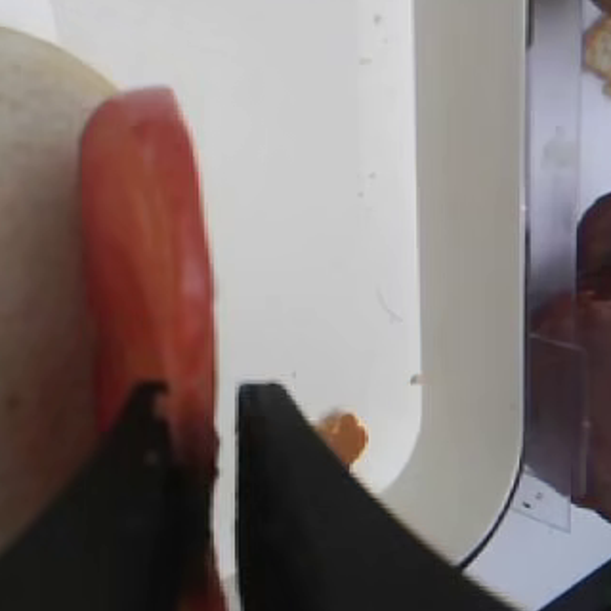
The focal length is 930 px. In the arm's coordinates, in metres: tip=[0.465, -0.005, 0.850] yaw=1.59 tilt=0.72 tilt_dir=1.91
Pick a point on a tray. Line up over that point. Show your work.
Tray: pixel (468, 203)
Going straight down, the gripper lands at: (35, 368)
Error right in the image ≈ 0.110 m
Error up in the image ≈ 0.018 m
Image right, in the arm's axes = (cos(yaw), sin(yaw)) = (cos(1.59), sin(1.59)) = (-0.019, 1.000)
Image up, in the arm's axes = (-sin(yaw), cos(yaw)) = (-1.000, -0.019)
Move = error right · image right + error up · image up = 0.110 · (-0.019, 1.000) + 0.018 · (-1.000, -0.019) = (-0.020, 0.110) m
Goal = tip + move = (0.465, -0.005) + (-0.020, 0.110) = (0.445, 0.105) m
Distance to move = √((-0.020)² + 0.110²) = 0.112 m
Already lined up (within 0.02 m)? 0.112 ≥ 0.02, so no
